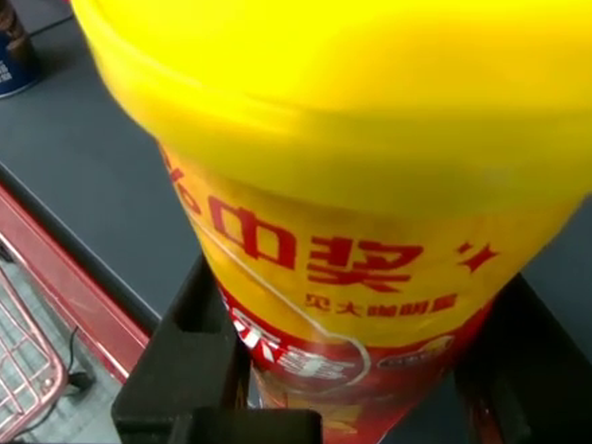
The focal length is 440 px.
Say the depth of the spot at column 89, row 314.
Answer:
10.4 in.
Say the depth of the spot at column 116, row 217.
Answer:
10.7 in.
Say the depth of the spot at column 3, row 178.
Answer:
11.8 in.
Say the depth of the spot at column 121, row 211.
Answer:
10.8 in.
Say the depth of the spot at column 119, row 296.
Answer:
9.8 in.
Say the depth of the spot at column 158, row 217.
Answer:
10.7 in.
